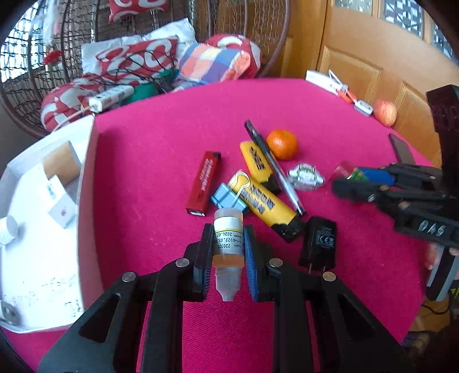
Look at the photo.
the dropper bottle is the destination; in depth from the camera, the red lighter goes closer
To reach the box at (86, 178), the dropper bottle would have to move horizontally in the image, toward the left.
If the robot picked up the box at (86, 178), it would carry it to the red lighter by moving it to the right in the frame.
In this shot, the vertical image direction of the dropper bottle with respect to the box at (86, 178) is down.
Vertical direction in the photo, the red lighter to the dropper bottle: down.
